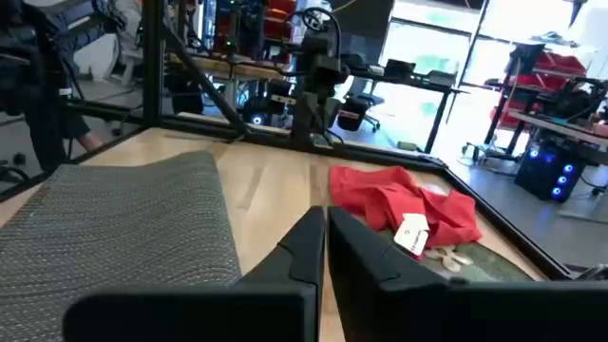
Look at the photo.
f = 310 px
**Question:** Tell which is farther away: the point at [302, 253] or the point at [247, 104].
**Answer:** The point at [247, 104].

**Question:** Camera-wise, the point at [551, 51] or the point at [310, 193], which is closer?
**Answer:** The point at [310, 193].

**Question:** Does the point at [498, 51] sit beyond the 2.2 m mark from the camera?
**Answer:** Yes.

